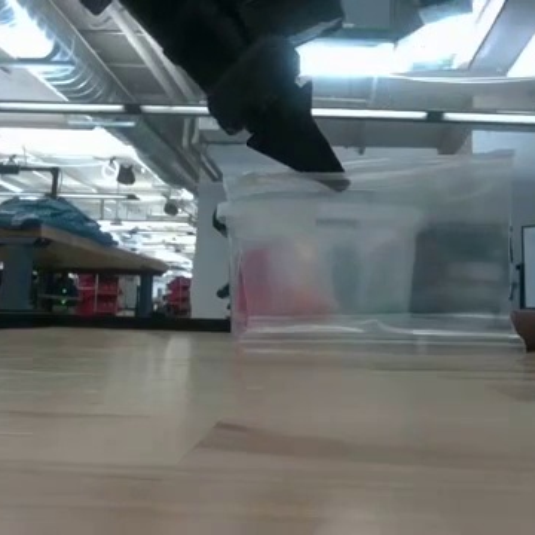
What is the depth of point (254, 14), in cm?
30.1
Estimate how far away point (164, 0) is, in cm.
29.7
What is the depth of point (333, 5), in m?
0.31
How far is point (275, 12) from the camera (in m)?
0.30
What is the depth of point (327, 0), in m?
0.31
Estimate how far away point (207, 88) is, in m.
0.25
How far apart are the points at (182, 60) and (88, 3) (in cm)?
7.3
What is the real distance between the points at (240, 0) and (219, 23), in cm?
1.9
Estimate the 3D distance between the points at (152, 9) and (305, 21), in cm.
9.7
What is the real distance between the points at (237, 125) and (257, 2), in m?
0.10
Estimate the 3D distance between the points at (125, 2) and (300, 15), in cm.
11.2
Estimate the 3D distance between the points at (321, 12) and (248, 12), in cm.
5.0
